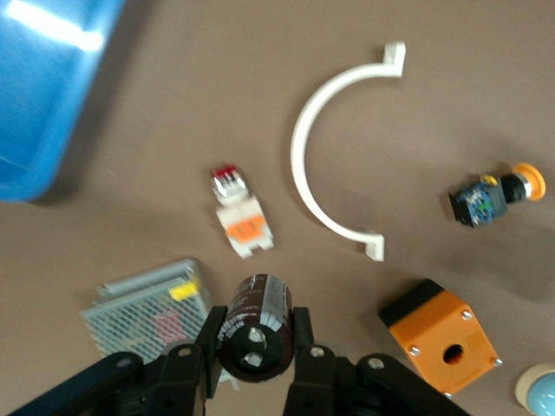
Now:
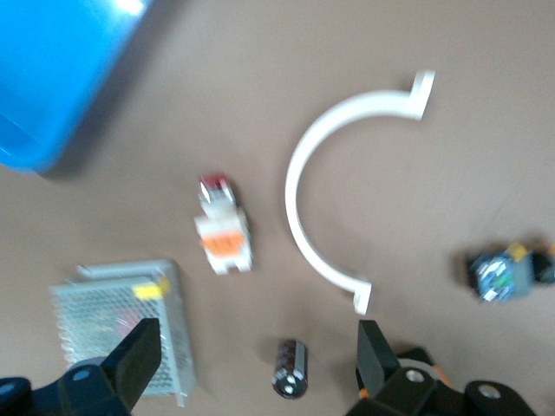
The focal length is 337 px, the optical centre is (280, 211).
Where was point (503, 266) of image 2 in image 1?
[481, 194]
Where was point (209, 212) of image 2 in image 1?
[226, 203]
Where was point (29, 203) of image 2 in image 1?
[27, 235]
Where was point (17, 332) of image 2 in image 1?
[43, 370]
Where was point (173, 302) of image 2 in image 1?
[205, 296]
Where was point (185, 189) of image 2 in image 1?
[193, 186]
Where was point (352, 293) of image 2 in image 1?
[363, 246]
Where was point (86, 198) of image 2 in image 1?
[90, 216]
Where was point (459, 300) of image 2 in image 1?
[451, 230]
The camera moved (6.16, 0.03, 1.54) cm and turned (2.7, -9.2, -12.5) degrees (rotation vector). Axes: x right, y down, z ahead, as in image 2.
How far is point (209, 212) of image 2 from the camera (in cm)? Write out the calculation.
In image 1: (226, 203)
Lens distortion: small
Without the rotation = (226, 203) rotated by (-2.7, 9.2, 12.5) degrees = (281, 213)
Disparity in x = 281 - 209 = 72 px
Pixels from centre = 281 - 280 = 1 px
Depth = (focal length · move right - pixels from centre · move ahead) / disparity = (337 · 6.16 - 1 · 1.54) / 72 = (2075.92 - 1.54) / 72 = 2074.38 / 72 = 28.8 cm
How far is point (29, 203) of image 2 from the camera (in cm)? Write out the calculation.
In image 1: (27, 235)
Lens distortion: small
Without the rotation = (27, 235) rotated by (-2.7, 9.2, 12.5) degrees = (102, 203)
Disparity in x = 102 - 29 = 73 px
Pixels from centre = 102 - 280 = -178 px
Depth = (focal length · move right - pixels from centre · move ahead) / disparity = (337 · 6.16 - (-178) · 1.54) / 73 = (2075.92 - (-274.12)) / 73 = 2350.04 / 73 = 32.2 cm
